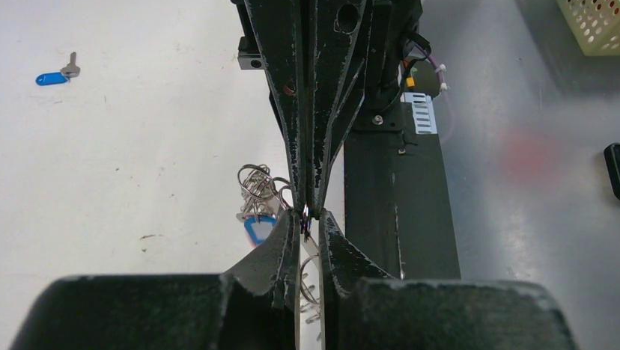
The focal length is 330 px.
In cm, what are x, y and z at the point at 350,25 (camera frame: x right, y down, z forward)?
(1.5, -5.5, 11.9)

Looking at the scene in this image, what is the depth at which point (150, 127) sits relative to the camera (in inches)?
17.63

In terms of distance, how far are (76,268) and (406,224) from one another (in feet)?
1.252

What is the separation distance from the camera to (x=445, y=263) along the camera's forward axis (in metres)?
0.363

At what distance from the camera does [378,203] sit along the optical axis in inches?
15.60

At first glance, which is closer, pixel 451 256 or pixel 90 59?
pixel 451 256

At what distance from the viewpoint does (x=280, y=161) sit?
0.422 meters

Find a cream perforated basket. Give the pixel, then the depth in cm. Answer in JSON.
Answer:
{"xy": [595, 19], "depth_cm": 47.6}

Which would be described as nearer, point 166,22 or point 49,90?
point 49,90

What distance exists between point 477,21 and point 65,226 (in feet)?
2.215

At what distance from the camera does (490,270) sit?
1.182ft

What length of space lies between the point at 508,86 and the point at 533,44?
109mm

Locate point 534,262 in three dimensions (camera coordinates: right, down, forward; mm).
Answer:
(257, 100, 364)

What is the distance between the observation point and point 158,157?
16.81 inches

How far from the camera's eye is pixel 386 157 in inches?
16.69

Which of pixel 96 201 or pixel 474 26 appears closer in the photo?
pixel 96 201

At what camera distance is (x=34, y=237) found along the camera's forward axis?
0.381m

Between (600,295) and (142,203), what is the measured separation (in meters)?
0.535
